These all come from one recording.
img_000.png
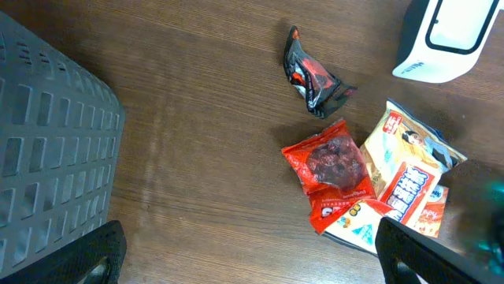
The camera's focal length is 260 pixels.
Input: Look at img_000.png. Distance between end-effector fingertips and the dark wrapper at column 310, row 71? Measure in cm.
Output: 31.3
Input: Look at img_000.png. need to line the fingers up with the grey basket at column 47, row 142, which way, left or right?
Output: left
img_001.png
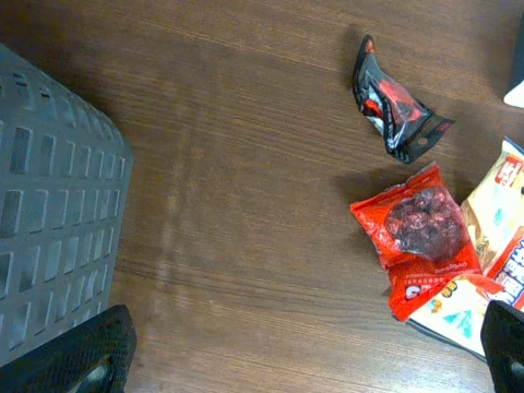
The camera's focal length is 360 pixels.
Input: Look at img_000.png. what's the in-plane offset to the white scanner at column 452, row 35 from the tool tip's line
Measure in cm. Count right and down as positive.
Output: [26.3, -5.2]
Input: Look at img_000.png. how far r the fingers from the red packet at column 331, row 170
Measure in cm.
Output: 28.7
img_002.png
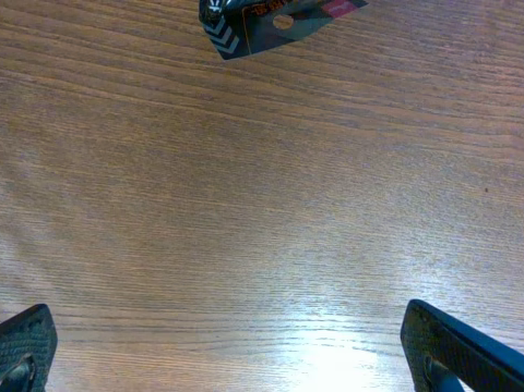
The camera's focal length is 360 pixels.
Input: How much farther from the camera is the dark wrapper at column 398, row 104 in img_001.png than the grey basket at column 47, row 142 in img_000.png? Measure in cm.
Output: 16.4
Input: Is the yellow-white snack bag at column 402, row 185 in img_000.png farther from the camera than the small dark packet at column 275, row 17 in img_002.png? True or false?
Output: True.
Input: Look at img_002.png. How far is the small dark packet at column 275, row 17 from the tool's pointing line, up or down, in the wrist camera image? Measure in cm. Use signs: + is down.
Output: -7.5
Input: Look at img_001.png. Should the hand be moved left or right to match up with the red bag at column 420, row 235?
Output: right
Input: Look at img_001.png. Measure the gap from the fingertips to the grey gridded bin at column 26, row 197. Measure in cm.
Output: 20.7
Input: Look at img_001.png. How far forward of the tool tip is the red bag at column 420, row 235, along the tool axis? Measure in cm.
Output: 22.2
